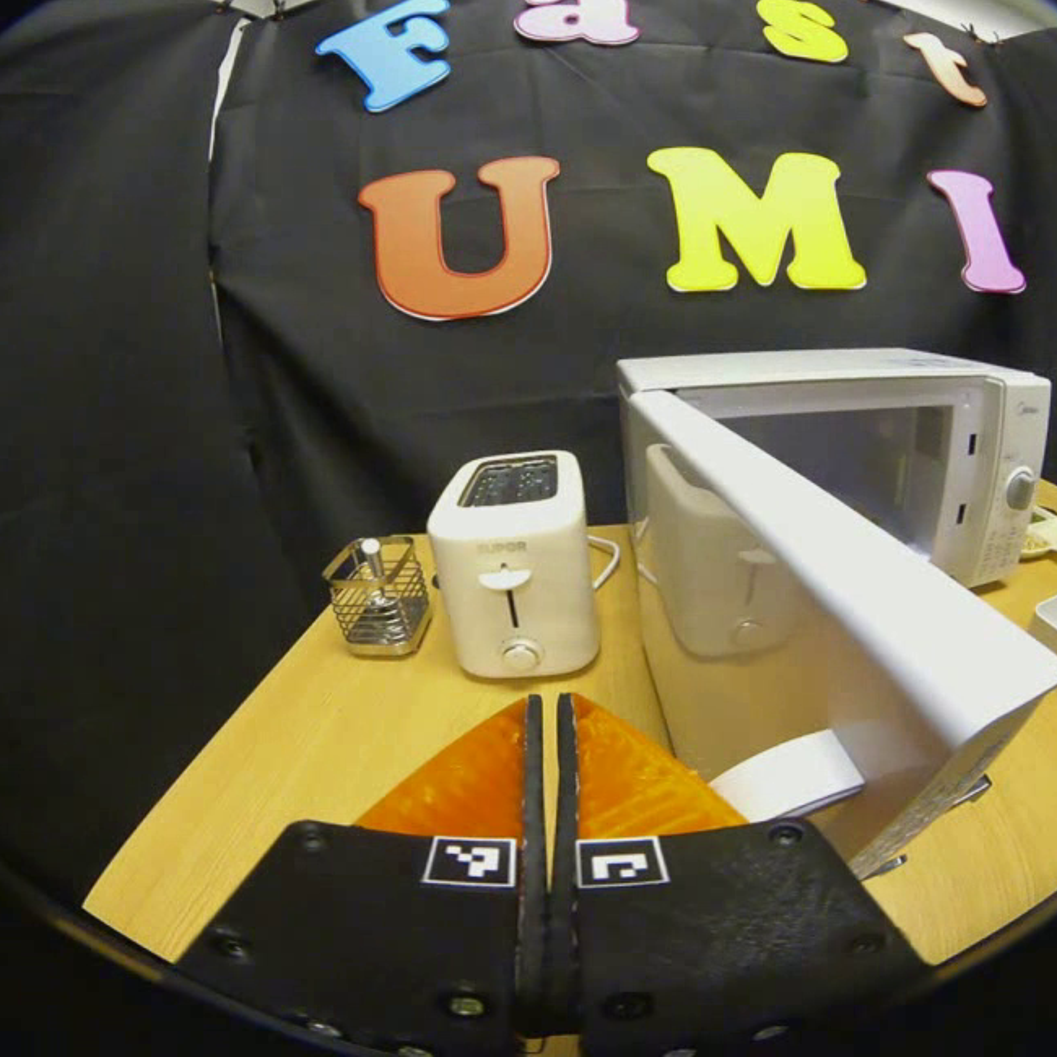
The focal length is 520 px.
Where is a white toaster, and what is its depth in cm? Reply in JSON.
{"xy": [511, 561], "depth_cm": 35.8}
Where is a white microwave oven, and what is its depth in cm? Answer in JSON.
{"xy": [926, 423], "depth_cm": 41.0}
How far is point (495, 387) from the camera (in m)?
0.739
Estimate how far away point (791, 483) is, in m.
0.177
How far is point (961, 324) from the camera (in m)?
0.691
